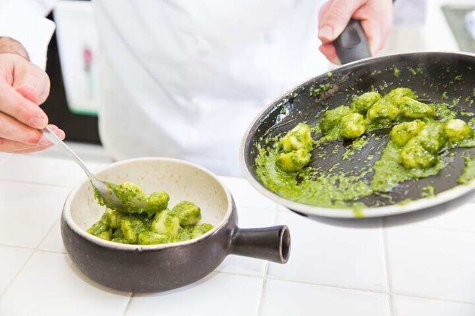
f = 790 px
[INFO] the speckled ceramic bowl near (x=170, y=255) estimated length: 0.194 m
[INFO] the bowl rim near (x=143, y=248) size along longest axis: 0.146 m
